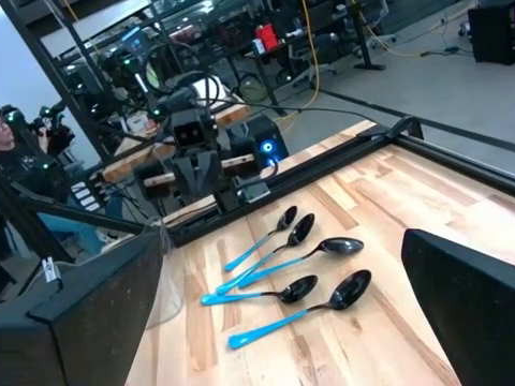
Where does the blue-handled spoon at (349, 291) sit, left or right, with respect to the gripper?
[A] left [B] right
B

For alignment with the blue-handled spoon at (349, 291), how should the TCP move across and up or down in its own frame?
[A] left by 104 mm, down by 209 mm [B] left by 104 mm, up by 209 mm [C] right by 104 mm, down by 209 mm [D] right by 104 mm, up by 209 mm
C

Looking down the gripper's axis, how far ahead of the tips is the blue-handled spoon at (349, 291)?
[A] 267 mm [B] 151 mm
A

